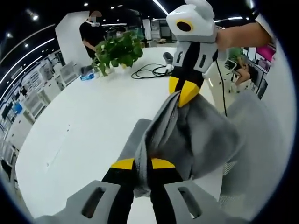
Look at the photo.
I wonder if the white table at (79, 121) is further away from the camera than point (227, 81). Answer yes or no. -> No
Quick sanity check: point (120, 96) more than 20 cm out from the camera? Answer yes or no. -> Yes
